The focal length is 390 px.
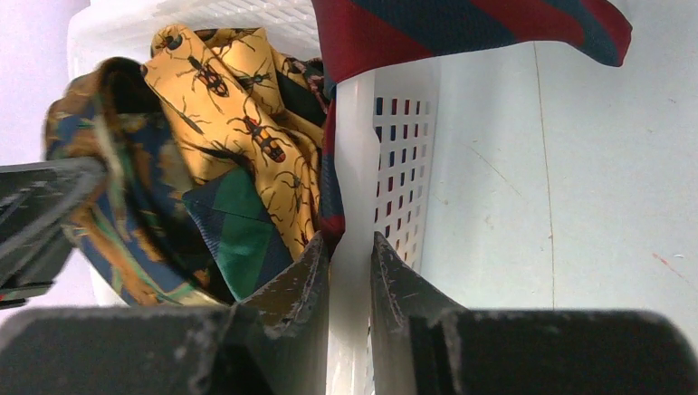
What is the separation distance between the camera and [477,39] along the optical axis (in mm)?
112

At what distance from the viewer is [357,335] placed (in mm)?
132

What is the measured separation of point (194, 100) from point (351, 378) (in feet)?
0.491

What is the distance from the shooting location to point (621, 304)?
162mm

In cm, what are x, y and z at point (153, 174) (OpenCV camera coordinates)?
(-10.6, -1.3, 21.2)

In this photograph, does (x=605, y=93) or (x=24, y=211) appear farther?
(x=24, y=211)

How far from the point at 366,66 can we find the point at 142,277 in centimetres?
17.6

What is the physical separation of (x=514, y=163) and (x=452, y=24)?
97 millimetres

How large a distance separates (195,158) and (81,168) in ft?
0.191

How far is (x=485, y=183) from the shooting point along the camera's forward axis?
197 mm

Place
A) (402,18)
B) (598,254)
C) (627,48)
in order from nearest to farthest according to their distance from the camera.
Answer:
(402,18)
(627,48)
(598,254)

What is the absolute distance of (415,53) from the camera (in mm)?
109

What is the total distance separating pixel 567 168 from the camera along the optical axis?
0.170 meters

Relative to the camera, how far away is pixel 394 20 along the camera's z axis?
0.105 metres

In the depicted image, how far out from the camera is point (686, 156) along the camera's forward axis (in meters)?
0.141

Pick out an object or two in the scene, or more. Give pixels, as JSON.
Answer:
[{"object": "maroon striped tie", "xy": [453, 13]}, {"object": "yellow insect-print tie", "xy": [235, 121]}]

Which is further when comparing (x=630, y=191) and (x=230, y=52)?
(x=230, y=52)

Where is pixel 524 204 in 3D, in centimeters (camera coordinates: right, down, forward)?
(8.4, 0.3, 18.5)
